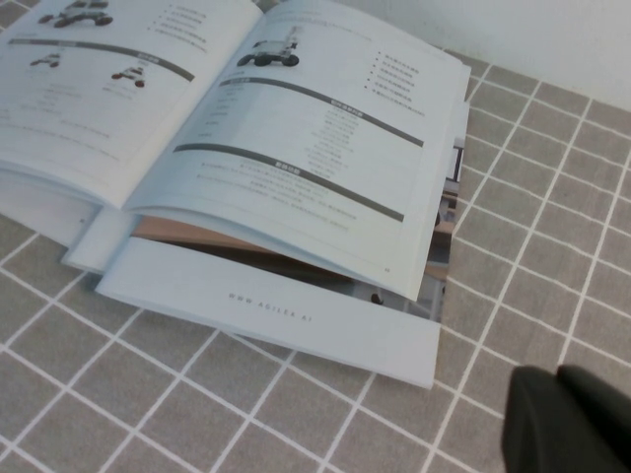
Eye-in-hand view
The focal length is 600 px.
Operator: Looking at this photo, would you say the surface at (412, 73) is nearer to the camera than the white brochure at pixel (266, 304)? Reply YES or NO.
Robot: NO.
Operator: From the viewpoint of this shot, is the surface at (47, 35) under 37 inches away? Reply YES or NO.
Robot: YES.
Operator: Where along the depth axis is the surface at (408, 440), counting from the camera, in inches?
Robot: 13.5 inches.
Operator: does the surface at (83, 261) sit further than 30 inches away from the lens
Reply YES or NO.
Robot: NO.
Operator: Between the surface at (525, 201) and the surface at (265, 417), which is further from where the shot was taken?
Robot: The surface at (525, 201).
